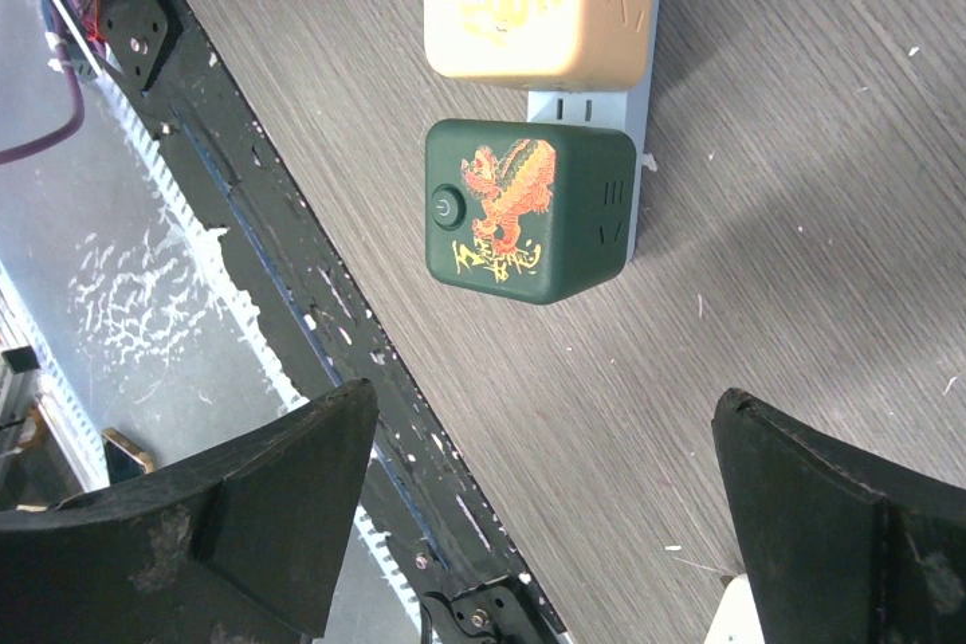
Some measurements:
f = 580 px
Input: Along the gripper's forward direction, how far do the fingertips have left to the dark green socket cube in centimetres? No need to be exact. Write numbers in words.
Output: seven centimetres
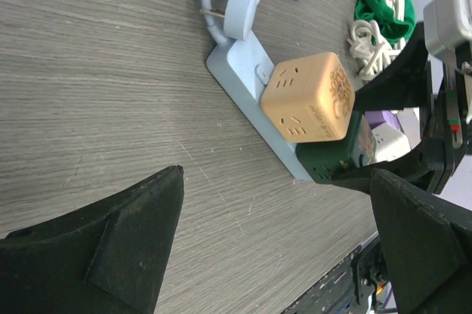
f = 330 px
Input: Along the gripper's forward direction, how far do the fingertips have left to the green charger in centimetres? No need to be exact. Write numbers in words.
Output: nine centimetres
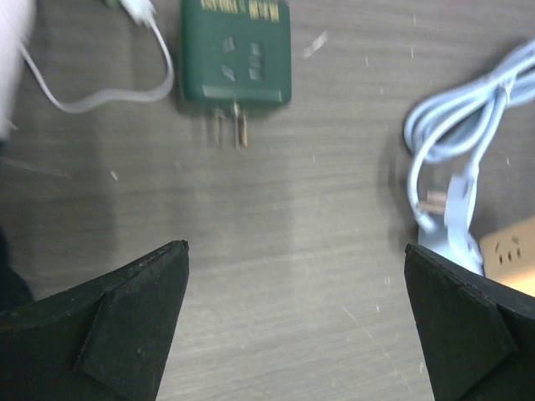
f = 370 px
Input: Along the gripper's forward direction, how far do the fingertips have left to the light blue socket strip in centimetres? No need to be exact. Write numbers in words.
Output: sixteen centimetres
